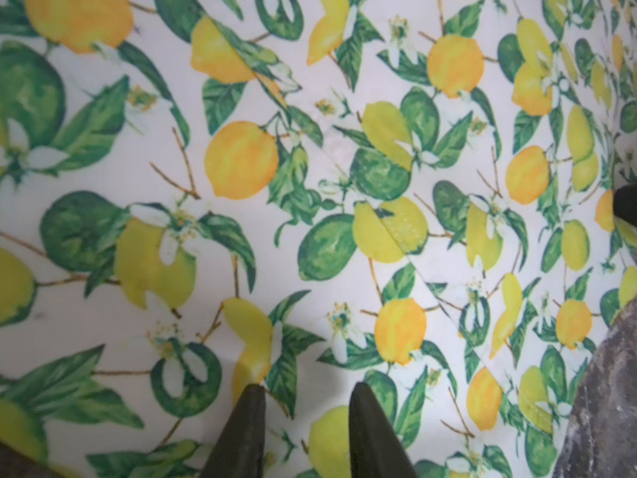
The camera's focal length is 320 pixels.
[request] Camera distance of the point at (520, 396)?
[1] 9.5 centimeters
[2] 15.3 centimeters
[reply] 2
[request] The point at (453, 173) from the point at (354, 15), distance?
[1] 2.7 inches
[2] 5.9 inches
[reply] 1
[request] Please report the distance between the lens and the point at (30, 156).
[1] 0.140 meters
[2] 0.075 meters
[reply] 2
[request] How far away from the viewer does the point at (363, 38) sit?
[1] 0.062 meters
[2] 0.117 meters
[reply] 2
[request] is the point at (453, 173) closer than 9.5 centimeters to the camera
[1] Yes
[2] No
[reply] 2
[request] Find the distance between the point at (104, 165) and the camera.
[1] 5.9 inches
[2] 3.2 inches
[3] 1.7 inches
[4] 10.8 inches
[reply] 2
